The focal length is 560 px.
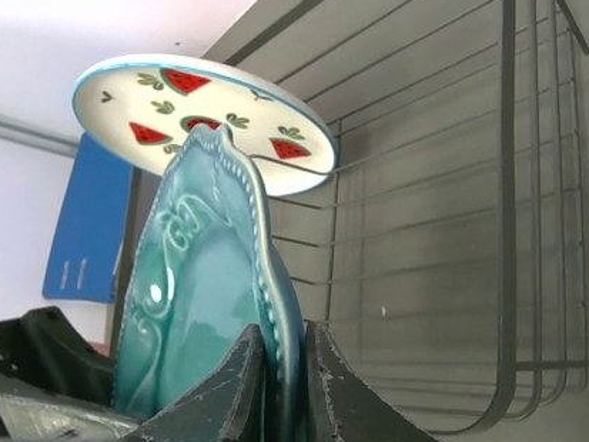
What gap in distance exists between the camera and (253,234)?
0.152 m

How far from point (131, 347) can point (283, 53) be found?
417mm

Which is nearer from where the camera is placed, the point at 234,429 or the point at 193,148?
the point at 234,429

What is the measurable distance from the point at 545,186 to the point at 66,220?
762 mm

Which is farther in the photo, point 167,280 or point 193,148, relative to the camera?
point 167,280

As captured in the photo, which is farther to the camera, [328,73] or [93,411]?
[328,73]

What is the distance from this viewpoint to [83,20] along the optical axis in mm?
714

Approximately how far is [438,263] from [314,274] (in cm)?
13.1

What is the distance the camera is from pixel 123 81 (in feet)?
1.346

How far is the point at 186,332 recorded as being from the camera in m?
0.231

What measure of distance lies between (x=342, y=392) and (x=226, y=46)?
680mm

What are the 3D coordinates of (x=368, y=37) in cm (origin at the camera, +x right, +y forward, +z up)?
(6.4, 48.8, 15.6)

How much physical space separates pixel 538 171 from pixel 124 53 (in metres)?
0.613

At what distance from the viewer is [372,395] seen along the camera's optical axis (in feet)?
0.305

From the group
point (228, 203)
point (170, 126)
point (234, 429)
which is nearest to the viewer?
point (234, 429)

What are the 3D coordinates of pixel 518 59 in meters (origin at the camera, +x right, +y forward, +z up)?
(0.143, 0.361, 0.103)

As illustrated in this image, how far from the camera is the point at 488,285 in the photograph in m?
0.339

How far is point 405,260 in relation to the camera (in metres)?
0.397

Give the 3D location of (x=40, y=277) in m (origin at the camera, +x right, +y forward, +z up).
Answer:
(-0.416, 0.913, -0.093)

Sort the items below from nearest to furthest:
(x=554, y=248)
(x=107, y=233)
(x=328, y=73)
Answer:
(x=554, y=248) → (x=328, y=73) → (x=107, y=233)

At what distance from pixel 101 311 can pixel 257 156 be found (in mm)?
591

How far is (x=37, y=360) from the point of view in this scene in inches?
11.37

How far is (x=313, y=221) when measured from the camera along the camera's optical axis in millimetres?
493
